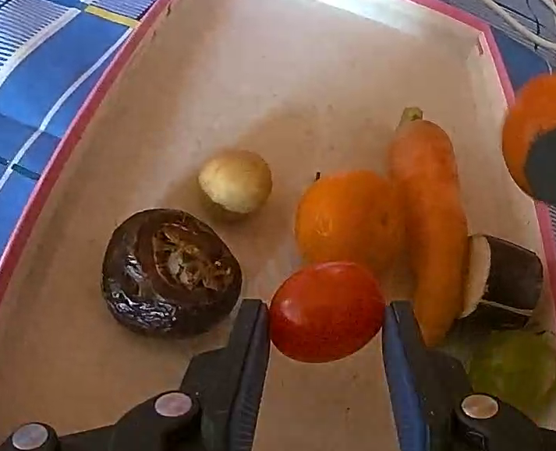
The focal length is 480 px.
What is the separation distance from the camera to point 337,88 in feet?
0.78

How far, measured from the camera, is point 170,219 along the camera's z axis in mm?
145

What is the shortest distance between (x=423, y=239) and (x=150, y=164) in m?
0.11

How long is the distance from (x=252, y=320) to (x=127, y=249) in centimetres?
4.6

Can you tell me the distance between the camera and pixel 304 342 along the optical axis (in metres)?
0.12

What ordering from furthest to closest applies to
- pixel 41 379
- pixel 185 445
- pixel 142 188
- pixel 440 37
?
pixel 440 37 > pixel 142 188 > pixel 41 379 > pixel 185 445

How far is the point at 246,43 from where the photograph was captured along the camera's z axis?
0.782 ft

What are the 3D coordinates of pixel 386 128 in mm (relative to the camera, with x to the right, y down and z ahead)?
(53, -48, 230)

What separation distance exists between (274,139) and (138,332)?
0.348ft

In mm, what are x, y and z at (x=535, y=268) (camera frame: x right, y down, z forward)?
(94, 17, 158)

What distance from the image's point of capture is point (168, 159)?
0.609 ft

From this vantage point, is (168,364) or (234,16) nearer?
(168,364)

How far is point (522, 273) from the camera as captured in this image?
156 millimetres

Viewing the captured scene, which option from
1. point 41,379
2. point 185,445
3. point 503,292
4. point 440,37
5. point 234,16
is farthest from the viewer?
point 440,37

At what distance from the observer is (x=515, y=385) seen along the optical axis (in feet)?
0.46

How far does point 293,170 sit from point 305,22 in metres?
0.12

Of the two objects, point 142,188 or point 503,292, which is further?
point 142,188

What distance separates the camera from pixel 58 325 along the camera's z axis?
0.14 m

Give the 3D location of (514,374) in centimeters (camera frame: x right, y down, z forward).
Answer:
(7.8, 5.2, 14.2)

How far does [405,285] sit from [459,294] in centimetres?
2.2

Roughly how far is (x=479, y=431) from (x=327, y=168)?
0.15 metres

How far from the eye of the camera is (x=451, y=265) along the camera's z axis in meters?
0.17

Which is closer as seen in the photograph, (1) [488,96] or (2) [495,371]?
(2) [495,371]
